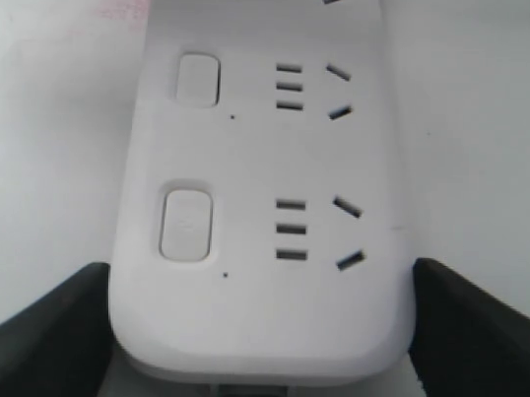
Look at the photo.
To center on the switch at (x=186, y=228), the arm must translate left.
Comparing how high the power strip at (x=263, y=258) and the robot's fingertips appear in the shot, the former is higher.
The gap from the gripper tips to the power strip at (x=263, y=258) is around 24 mm.
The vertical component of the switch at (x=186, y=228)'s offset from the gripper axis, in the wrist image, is 27 mm up.
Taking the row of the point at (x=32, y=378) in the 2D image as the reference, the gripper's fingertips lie above it.
